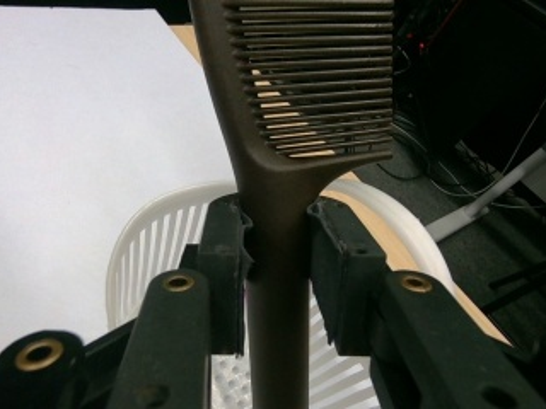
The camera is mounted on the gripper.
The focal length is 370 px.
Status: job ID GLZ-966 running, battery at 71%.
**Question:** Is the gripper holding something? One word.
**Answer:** Yes

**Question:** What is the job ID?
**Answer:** The job ID is GLZ-966.

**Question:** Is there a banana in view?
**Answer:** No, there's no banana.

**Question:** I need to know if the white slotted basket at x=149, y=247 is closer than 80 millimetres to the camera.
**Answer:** no

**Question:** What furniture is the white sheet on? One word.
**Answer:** Table

